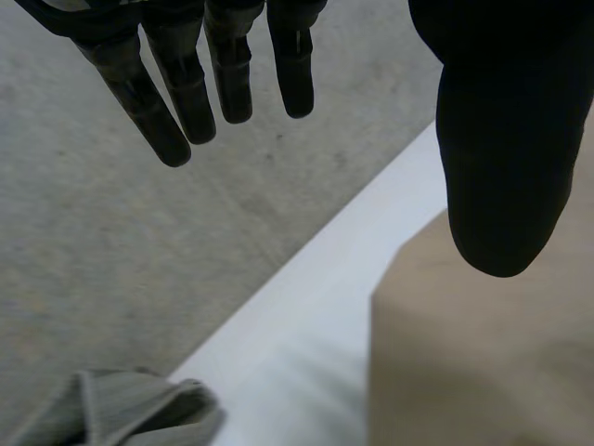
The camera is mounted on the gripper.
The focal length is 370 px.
<question>The surface at (148,322) — depth? Tell me briefly.</question>
<answer>Approximately 19.9 inches.</answer>
<question>Can you tell if the surface at (23,89) is closer to the camera than the surface at (330,205)? Answer yes or no.</question>
<answer>yes</answer>
<question>Let me know the depth of the surface at (31,238). Answer in a sentence.</question>
<answer>It's about 17.4 inches away.</answer>
